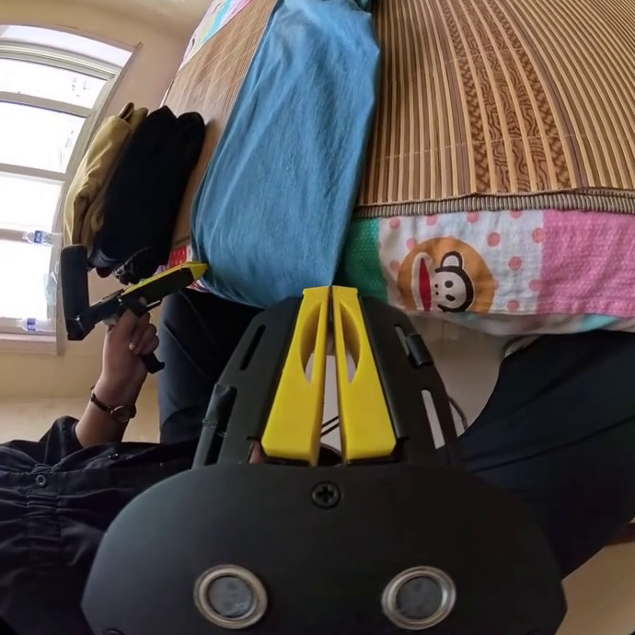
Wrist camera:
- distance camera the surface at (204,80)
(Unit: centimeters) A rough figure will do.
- Depth: 52 centimeters.
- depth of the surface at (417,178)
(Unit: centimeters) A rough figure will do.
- 17 centimeters or so.
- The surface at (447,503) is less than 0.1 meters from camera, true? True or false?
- true
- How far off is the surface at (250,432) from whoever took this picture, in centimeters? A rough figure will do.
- 6 centimeters from the camera.
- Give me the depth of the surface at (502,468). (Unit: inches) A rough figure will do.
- I'd say 6 inches.
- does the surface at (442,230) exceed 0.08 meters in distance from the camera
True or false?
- true
